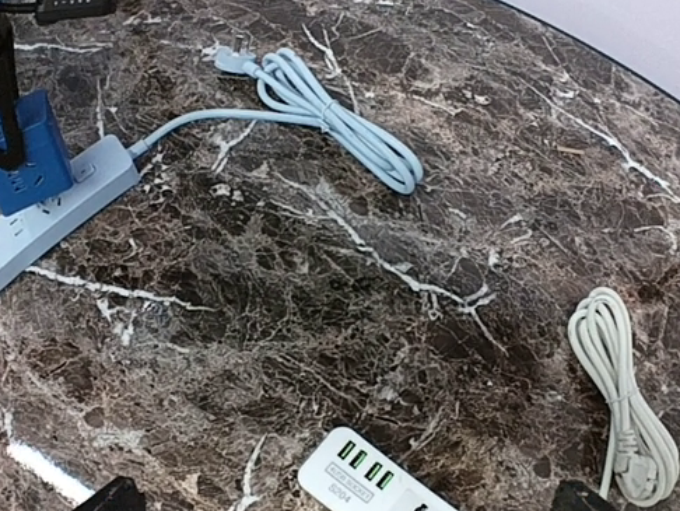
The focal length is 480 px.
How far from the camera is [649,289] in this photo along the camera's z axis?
0.374 m

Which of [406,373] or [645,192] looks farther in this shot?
[645,192]

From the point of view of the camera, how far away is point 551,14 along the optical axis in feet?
1.636

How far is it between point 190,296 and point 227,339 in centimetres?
4.3

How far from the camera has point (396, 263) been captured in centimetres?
36.3

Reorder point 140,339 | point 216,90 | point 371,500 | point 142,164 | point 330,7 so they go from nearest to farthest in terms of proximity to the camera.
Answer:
point 371,500, point 140,339, point 142,164, point 216,90, point 330,7

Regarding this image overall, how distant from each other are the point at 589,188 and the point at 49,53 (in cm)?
57.0

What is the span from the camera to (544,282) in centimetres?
36.8

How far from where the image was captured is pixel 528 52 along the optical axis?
0.467 meters

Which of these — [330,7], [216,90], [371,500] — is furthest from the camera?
[330,7]

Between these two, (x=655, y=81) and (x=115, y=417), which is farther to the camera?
(x=655, y=81)

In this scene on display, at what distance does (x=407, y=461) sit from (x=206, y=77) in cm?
37.0

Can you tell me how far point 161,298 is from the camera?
339 millimetres

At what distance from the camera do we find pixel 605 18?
0.467 m

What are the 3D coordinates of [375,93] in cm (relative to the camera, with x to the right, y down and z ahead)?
(3.2, -14.9, 42.4)

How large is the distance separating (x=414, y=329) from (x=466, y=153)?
0.167m

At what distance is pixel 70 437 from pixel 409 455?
245mm

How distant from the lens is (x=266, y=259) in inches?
14.03

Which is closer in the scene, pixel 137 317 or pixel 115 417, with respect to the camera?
pixel 115 417

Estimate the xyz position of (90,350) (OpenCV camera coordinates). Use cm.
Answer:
(-18.6, 7.0, 31.9)

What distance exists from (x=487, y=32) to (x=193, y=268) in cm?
39.1

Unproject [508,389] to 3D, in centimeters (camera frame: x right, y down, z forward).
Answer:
(12.6, 10.0, 33.3)

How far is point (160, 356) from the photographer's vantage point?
0.323 m
